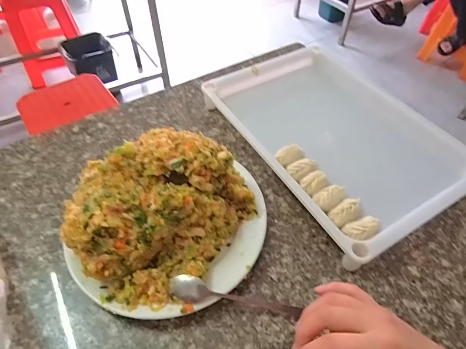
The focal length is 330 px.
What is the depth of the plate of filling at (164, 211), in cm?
37.6
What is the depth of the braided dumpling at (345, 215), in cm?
40.8
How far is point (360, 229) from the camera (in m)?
0.386
